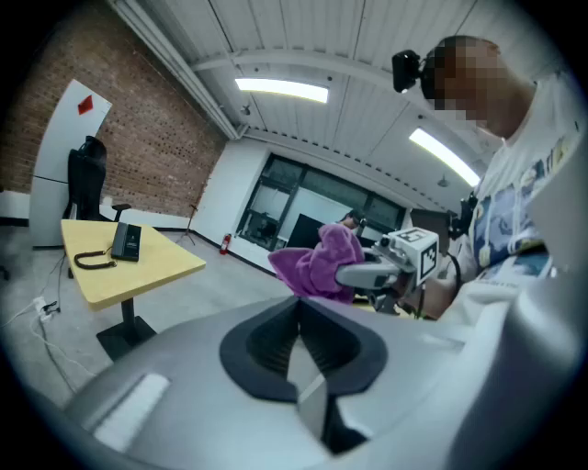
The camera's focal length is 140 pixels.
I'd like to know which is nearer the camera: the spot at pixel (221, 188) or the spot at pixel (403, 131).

The spot at pixel (403, 131).

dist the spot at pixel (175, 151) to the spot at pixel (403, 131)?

Around 11.3 ft.

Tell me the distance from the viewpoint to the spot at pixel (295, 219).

Around 9.5 ft.

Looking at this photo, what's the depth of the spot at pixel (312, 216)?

Around 9.5 ft.

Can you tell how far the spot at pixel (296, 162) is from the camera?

Around 9.8 ft.

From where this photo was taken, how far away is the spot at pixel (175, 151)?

Around 5.6 ft.

